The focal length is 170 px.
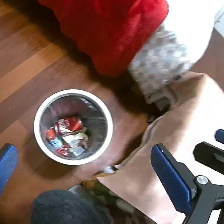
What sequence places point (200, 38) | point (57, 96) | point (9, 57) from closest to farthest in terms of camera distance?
point (57, 96)
point (200, 38)
point (9, 57)

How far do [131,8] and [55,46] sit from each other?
54.0 cm

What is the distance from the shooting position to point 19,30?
2.737 feet

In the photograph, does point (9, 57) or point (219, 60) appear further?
point (219, 60)

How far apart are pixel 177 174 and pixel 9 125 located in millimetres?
760

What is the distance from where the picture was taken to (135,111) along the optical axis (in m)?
0.918

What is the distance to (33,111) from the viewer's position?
28.37 inches

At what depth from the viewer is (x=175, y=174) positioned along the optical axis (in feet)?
0.283

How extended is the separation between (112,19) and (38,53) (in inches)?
18.87

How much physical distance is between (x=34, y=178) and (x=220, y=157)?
70.5 cm

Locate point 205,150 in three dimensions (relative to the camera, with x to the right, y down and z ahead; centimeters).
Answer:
(8.4, 3.5, 12.9)

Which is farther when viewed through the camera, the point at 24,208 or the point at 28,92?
the point at 28,92

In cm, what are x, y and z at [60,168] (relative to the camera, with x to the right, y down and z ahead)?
(-22.0, 25.7, 68.1)

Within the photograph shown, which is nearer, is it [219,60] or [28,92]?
[28,92]

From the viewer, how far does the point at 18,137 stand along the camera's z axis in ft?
2.146

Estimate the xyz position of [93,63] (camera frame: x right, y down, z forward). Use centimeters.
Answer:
(-9.2, -25.0, 83.8)

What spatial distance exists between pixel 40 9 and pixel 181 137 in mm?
1185

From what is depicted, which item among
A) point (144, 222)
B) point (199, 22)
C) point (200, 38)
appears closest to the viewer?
point (144, 222)

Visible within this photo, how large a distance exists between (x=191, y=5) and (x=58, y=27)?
2.837ft

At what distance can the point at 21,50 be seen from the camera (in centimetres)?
79.6

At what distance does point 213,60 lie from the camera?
1508 millimetres

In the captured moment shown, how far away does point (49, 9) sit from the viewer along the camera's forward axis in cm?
97.5

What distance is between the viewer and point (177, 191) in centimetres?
8.1
